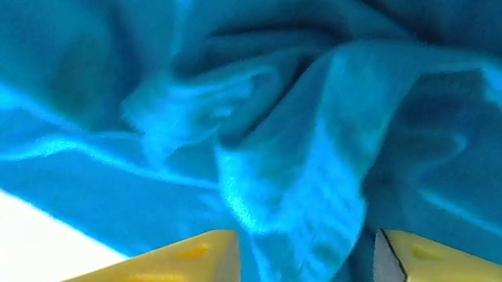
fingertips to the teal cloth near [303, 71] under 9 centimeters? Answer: Yes
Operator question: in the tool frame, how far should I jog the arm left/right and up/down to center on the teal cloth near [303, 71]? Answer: 0.2 centimeters to the left, 3.1 centimeters up
